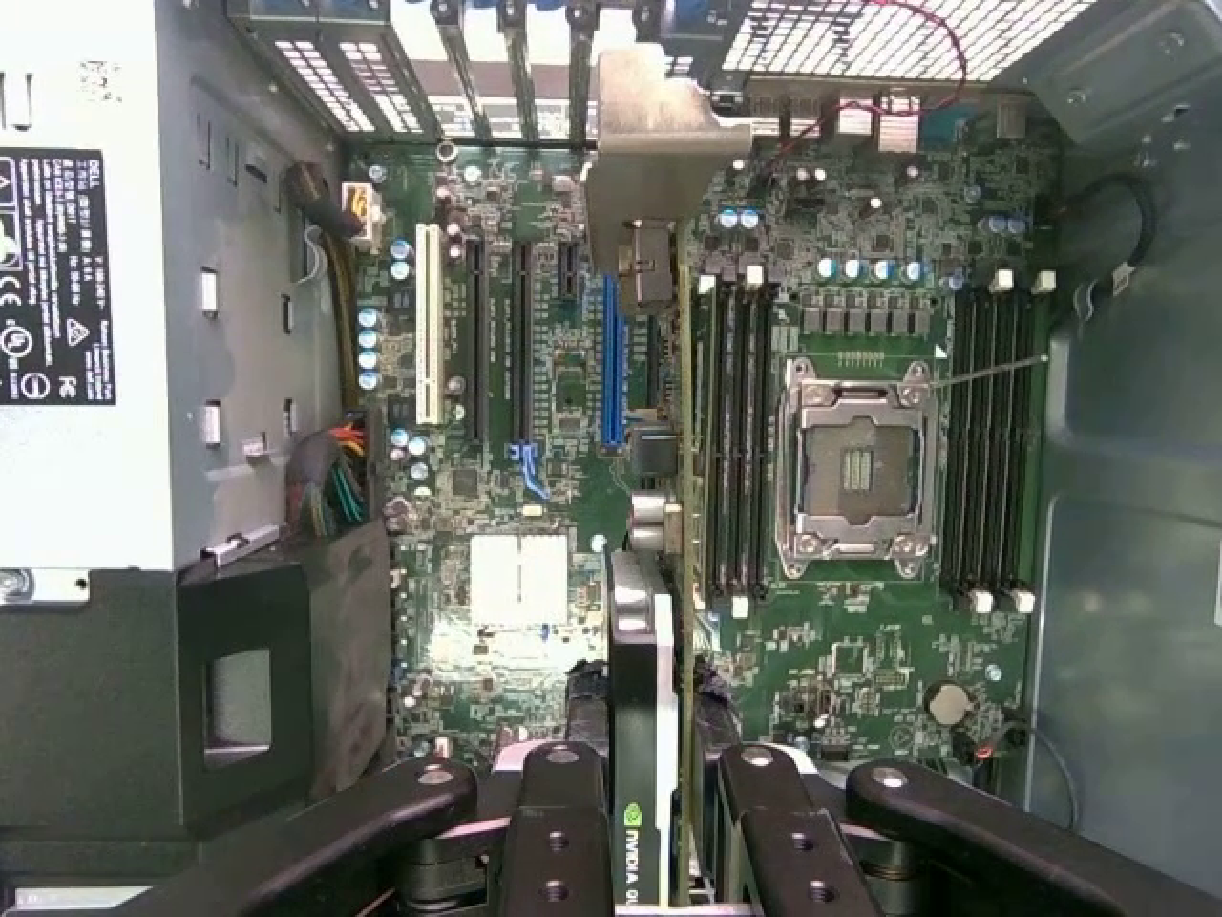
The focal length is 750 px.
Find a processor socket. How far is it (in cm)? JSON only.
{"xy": [854, 440], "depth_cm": 35.0}
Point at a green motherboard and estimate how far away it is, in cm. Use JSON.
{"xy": [871, 243], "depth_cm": 34.4}
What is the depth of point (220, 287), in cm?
22.5
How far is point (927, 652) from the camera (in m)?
0.364
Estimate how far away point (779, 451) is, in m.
0.349
